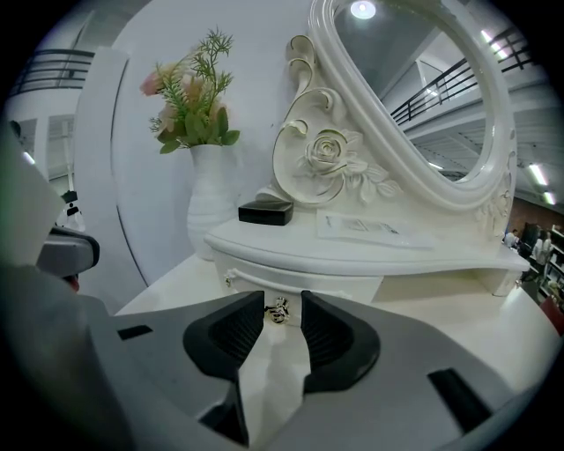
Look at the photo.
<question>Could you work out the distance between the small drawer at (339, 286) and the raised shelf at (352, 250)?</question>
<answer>3.3 centimetres.</answer>
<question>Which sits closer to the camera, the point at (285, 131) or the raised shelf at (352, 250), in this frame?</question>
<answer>The raised shelf at (352, 250).</answer>
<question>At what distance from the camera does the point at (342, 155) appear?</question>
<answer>15.9 centimetres.</answer>
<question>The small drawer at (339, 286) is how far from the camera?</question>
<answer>9.9 centimetres.</answer>
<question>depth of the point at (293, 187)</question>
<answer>20.4 centimetres.</answer>
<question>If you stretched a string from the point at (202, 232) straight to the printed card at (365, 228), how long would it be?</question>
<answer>24.2 centimetres.</answer>
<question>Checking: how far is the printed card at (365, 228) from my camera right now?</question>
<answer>14.9 centimetres.</answer>
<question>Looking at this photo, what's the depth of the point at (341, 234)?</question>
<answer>13.4 centimetres.</answer>
